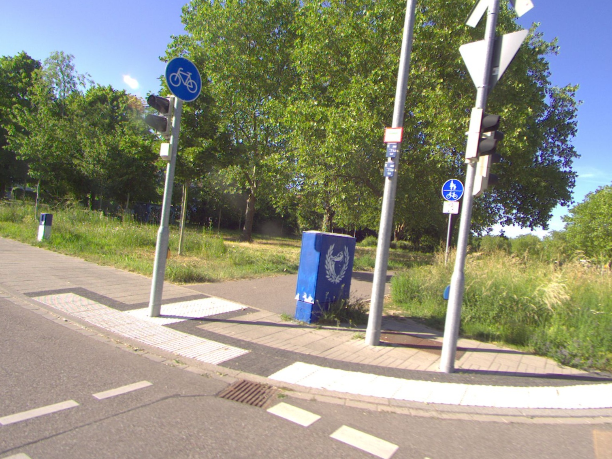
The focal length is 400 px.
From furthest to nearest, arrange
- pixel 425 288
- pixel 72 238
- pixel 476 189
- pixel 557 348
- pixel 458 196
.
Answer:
pixel 72 238, pixel 458 196, pixel 425 288, pixel 557 348, pixel 476 189

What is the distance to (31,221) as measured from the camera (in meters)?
15.4

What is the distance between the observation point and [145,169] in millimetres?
25028

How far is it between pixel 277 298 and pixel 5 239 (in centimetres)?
1010

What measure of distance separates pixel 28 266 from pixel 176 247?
5.25 metres

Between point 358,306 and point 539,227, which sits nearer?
point 358,306

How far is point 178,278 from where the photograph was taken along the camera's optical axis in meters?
8.70

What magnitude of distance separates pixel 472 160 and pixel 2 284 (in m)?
7.72

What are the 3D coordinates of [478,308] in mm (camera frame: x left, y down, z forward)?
(-3228, 1434, 7375)

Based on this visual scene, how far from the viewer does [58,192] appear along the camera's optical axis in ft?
95.5

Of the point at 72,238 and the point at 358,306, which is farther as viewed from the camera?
the point at 72,238

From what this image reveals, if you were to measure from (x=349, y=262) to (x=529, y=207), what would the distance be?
18.4m

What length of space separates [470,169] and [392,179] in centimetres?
108

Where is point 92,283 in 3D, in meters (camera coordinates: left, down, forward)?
(4.06, 1.00, 7.75)

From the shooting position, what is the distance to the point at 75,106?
37304 mm

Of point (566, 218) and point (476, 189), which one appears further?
point (566, 218)

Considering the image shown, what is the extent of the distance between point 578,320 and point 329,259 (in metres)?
3.90

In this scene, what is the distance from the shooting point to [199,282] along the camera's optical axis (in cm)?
883

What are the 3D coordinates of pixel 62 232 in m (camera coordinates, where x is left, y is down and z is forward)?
(8.59, 0.11, 14.43)

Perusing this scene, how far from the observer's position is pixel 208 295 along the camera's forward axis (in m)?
7.69

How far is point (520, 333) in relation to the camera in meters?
6.29

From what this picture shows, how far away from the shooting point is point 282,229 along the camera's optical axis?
5291cm

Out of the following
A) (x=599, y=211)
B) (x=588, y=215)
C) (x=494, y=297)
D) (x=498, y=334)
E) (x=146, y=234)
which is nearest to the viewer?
(x=498, y=334)
